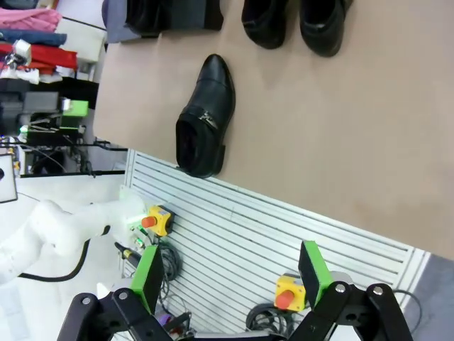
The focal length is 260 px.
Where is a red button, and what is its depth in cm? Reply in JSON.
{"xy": [284, 300], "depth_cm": 54.4}
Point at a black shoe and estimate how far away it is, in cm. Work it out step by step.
Location: (202, 123)
Edges: (182, 110), (229, 120)
Apparent size = sqrt((229 - 182)^2 + (120 - 110)^2) = 48 px
Physical size ≈ 10.1 cm
Depth = focal length * physical size / apparent size = 260 * 10.1 / 48 = 54.7 cm
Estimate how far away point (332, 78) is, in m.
0.425
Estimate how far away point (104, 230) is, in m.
0.791
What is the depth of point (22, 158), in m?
2.203
